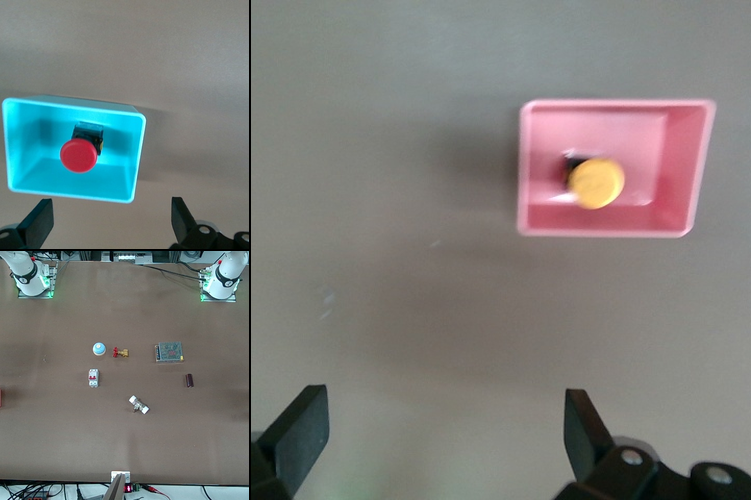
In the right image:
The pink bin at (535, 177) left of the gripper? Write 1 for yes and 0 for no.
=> 0
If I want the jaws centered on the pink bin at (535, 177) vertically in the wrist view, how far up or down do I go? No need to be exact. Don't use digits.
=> up: four inches
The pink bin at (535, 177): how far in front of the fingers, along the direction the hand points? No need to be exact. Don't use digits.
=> ten inches
